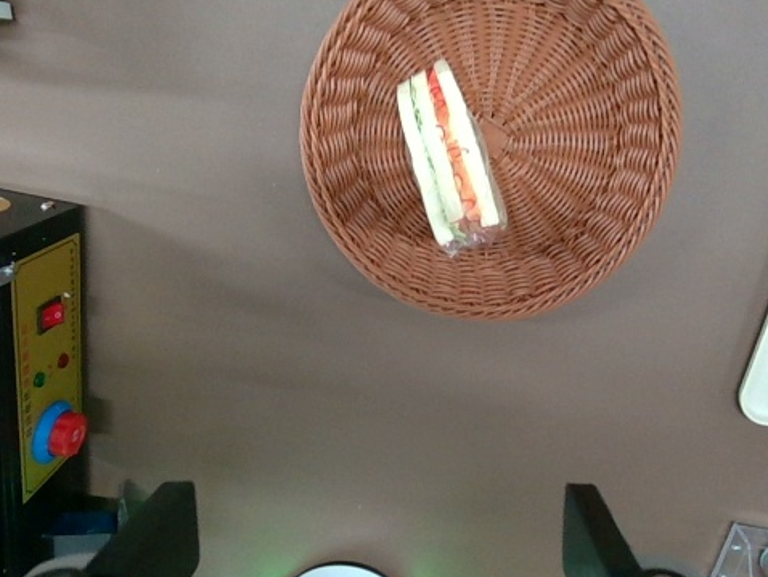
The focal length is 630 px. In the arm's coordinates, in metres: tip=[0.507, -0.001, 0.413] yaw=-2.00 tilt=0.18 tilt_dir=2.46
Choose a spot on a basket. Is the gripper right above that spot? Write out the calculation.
Basket: pixel (588, 42)
Spot straight below the gripper: (429, 232)
Error right in the image ≈ 0.122 m
Error up in the image ≈ 0.127 m
Image right, in the arm's axes = (cos(yaw), sin(yaw)) = (cos(-2.00), sin(-2.00)) = (-0.416, -0.909)
Image up, in the arm's axes = (-sin(yaw), cos(yaw)) = (0.909, -0.416)
Move = error right * image right + error up * image up = 0.122 * (-0.416, -0.909) + 0.127 * (0.909, -0.416) = (0.065, -0.164) m
Goal = tip + move = (0.507, -0.001) + (0.065, -0.164) = (0.572, -0.165) m
Distance to move = sqrt(0.065^2 + (-0.164)^2) = 0.176 m
Lined up (within 0.02 m)? 0.176 >= 0.02, so no
